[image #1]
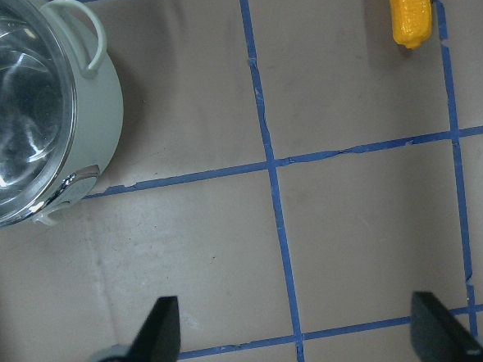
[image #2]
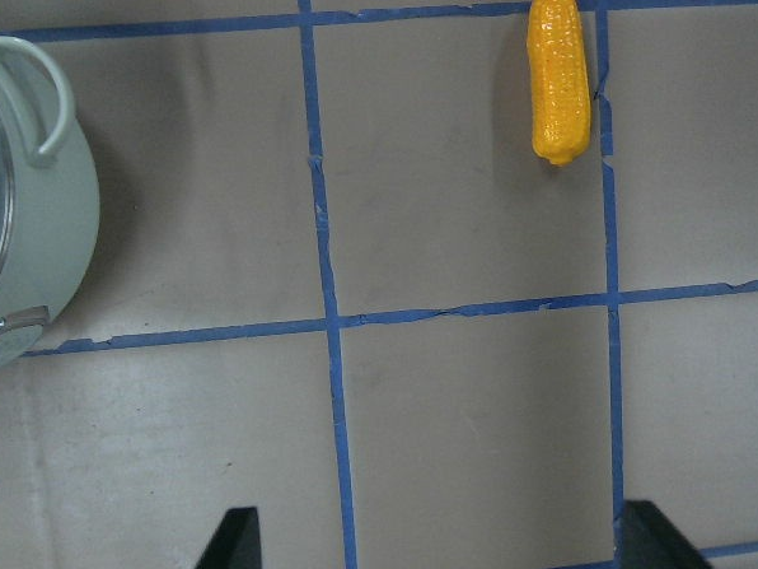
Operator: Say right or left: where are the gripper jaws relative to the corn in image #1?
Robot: Left
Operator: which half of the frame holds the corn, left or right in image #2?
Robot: Right
